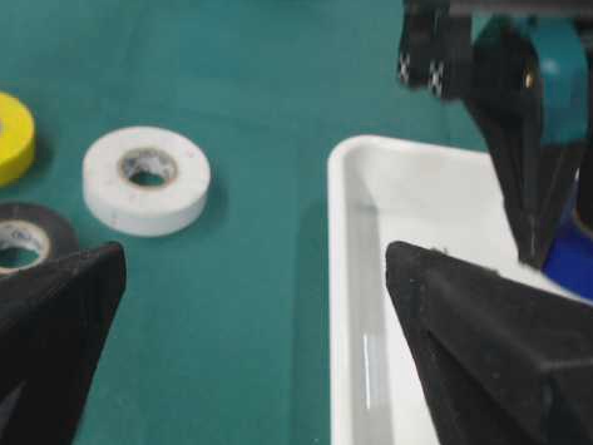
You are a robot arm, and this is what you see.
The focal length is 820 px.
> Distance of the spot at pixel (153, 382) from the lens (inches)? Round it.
approximately 16 inches
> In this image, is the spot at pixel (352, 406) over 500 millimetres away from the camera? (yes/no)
no
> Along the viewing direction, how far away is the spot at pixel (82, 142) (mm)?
approximately 507 millimetres
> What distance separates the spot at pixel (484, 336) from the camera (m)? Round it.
approximately 0.11 metres
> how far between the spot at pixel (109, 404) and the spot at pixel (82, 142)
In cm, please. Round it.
approximately 19 centimetres
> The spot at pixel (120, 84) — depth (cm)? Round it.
approximately 55 centimetres
